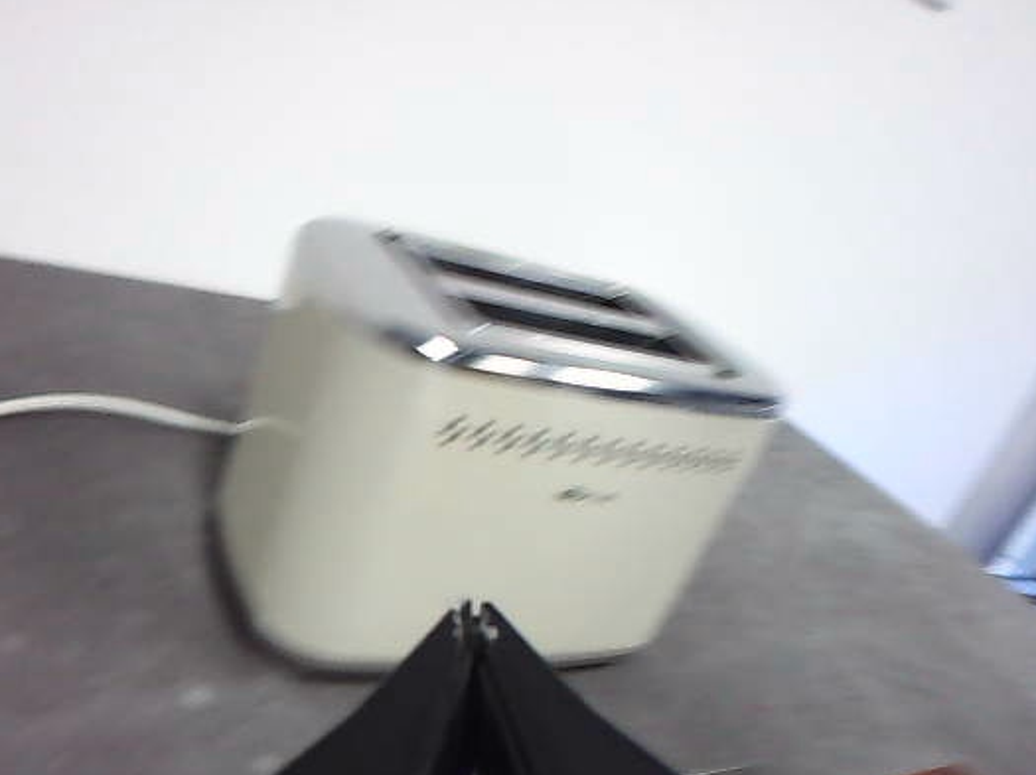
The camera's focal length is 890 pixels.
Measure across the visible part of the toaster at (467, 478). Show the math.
Actual size ≈ 24.5 cm
Endpoints: (241, 422), (708, 538)
Apparent size = √((708 − 241)² + (538 − 422)²) = 481 px
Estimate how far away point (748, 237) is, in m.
1.042
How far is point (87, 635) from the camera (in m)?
0.394
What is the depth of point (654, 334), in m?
0.470
